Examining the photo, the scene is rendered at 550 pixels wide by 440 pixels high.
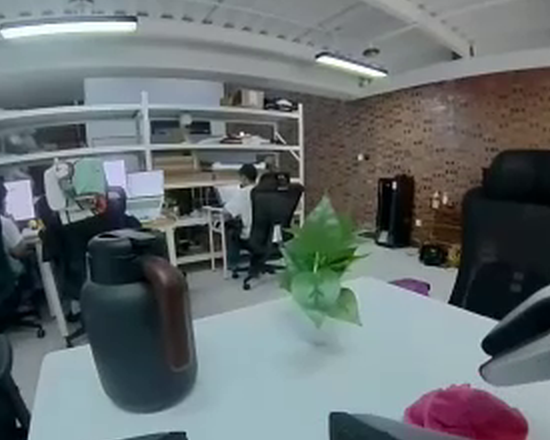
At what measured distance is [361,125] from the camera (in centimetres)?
534.4

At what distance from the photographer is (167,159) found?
3.126 metres

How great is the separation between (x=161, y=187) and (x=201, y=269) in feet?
4.174

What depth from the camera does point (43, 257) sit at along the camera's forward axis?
1.625 m

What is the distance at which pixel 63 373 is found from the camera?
37.3 cm

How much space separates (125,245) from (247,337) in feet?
0.987

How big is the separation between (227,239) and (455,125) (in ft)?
11.679

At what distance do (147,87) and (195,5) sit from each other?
202.9 centimetres

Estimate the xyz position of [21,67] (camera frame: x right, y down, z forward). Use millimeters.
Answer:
(-2687, -1793, 2566)

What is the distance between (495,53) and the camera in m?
3.555

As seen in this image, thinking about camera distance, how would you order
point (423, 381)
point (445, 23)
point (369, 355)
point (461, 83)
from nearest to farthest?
1. point (423, 381)
2. point (369, 355)
3. point (445, 23)
4. point (461, 83)

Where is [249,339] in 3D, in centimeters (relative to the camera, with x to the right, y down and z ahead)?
(-4.5, 21.0, 50.2)

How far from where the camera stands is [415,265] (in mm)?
3706

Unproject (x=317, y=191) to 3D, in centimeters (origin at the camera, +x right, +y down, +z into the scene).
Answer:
(86.7, -60.9, 627.7)

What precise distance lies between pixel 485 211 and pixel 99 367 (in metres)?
1.221

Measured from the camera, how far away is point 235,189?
10.749ft

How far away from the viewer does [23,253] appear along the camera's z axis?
180.9cm

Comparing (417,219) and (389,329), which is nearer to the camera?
(389,329)

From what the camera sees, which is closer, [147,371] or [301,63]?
[147,371]

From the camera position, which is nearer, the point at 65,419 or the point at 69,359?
the point at 65,419

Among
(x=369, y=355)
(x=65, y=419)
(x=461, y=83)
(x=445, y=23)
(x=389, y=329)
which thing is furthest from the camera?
(x=461, y=83)

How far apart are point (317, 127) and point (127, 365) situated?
6359 mm

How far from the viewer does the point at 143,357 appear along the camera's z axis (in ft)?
0.974
